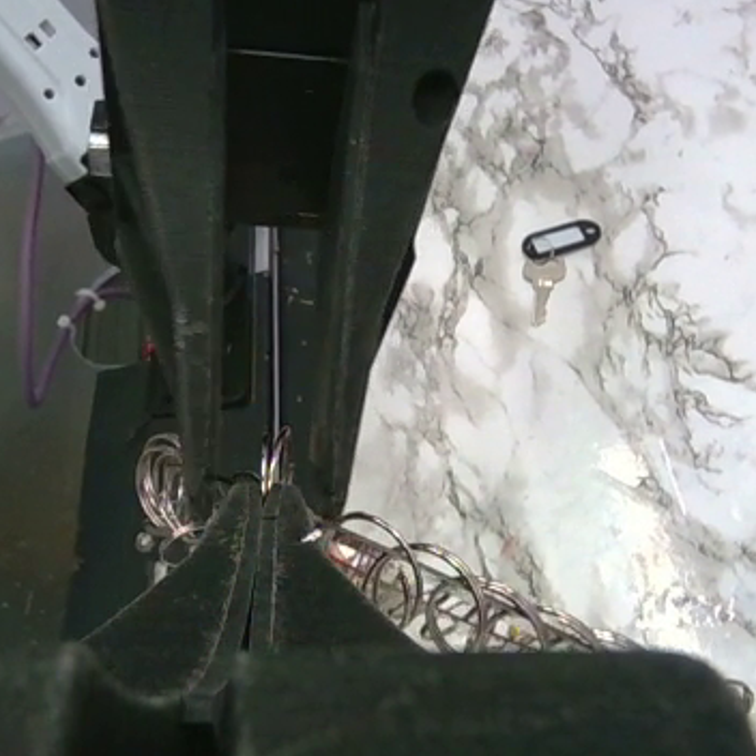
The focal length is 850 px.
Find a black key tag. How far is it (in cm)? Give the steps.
Pixel: (557, 241)
Edges: (525, 251), (599, 228)
Size in pixels = √((599 - 525)² + (251 - 228)²) = 77 px
True size ≈ 4.8 cm
Depth = focal length × true size / size in pixels = 850 × 4.8 / 77 = 53.0 cm
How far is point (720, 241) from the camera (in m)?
0.493
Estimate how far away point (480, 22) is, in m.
0.140
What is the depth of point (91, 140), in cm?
44.9
